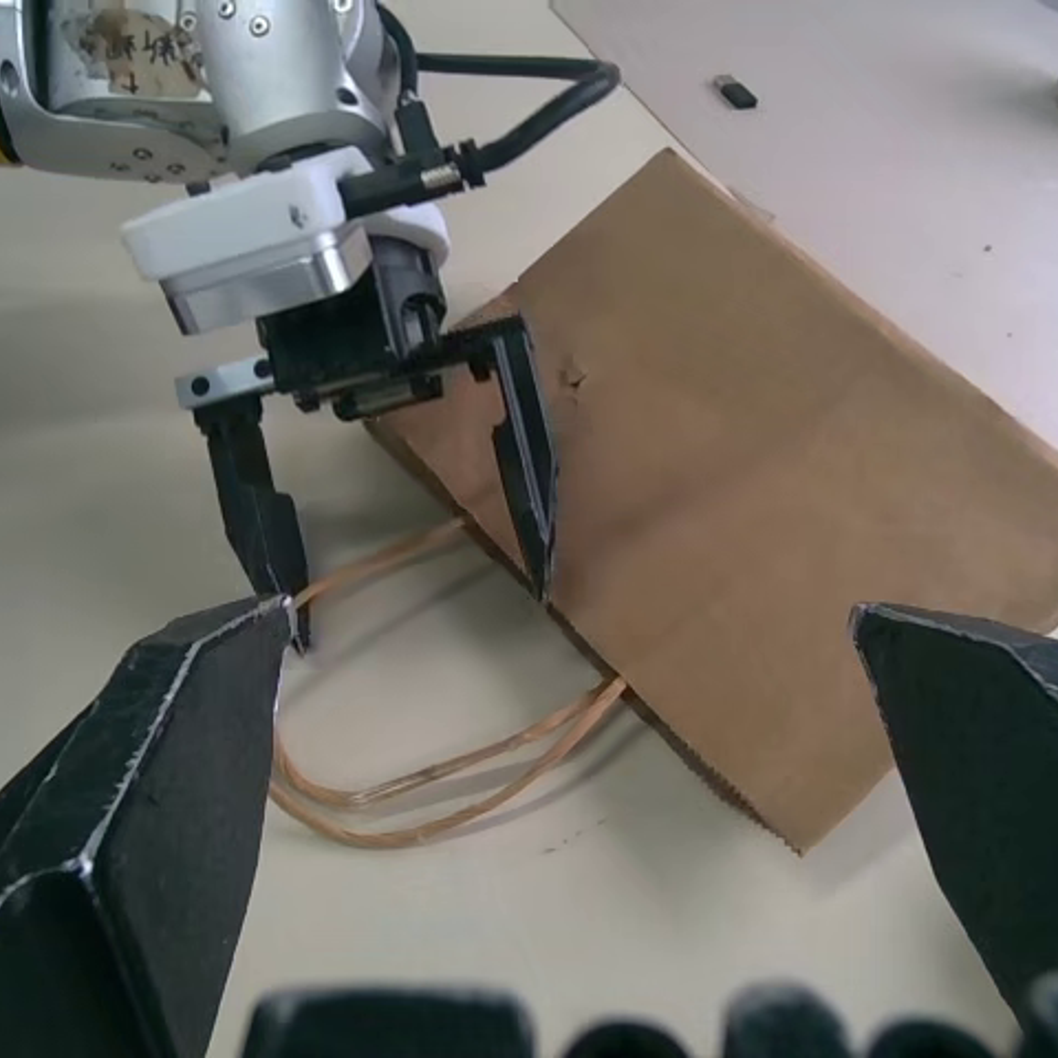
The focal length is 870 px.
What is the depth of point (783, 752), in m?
0.235
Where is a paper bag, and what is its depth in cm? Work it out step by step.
Location: (779, 463)
Edge pixels: (596, 652), (909, 338)
Apparent size = √((909 - 596)² + (652 - 338)²) = 443 px
Real size ≈ 13.6 cm
Distance from the camera = focal length × real size / apparent size = 870 × 13.6 / 443 = 26.7 cm
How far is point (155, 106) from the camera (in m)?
0.248
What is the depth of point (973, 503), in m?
0.245
